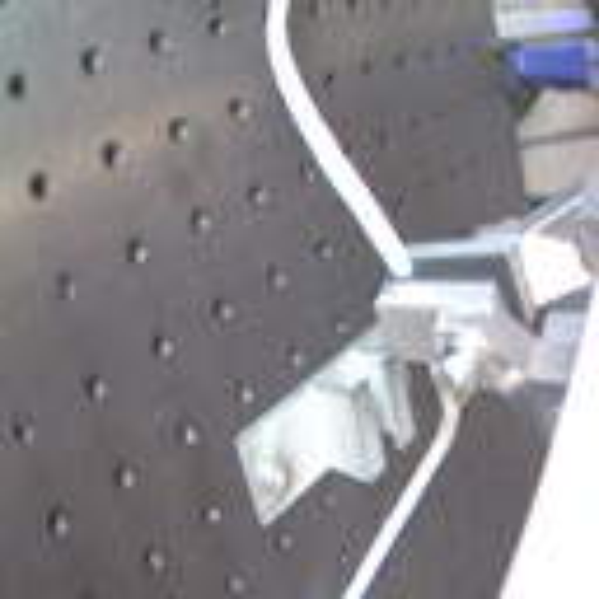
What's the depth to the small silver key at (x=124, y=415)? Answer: No small silver key visible
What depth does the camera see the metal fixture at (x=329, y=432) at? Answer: ~19.2 centimeters
